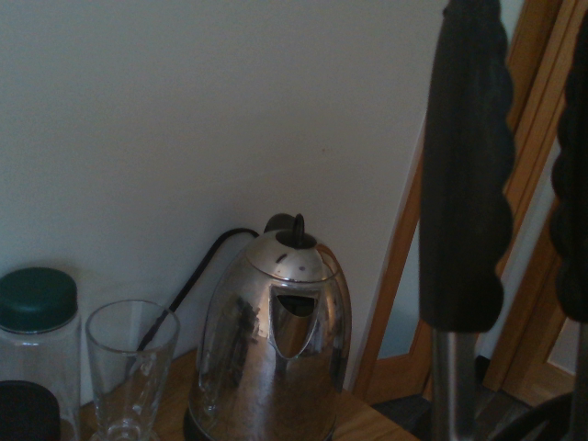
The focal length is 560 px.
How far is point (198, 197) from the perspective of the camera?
0.569 meters

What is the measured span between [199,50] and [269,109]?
12.1 centimetres

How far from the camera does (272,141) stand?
2.045 ft

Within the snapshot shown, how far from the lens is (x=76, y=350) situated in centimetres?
43.4

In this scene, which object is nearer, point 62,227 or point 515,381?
point 62,227

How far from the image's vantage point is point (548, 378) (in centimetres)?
216.1

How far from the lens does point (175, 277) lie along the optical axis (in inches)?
23.19

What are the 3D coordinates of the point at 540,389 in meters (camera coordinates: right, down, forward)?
(0.955, 0.677, 2.190)

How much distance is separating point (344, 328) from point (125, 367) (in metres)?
0.203

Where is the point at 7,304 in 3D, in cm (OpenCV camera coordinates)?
(-19.5, 6.1, 38.2)

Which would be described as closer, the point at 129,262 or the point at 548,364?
the point at 129,262

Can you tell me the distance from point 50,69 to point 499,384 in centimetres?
226.2

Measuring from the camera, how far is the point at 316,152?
0.697 metres

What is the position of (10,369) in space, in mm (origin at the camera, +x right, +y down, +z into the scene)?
(-196, 107, 387)

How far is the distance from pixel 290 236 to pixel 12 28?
28.0cm

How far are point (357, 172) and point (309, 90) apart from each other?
0.191m

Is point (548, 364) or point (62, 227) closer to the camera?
point (62, 227)

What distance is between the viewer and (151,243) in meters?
0.545

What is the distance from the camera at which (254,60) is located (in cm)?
55.4

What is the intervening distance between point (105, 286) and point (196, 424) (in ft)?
0.515

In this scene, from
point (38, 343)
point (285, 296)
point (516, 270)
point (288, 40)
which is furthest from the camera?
point (516, 270)

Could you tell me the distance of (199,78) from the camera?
51.0cm

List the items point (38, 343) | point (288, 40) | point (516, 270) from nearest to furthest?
point (38, 343) → point (288, 40) → point (516, 270)
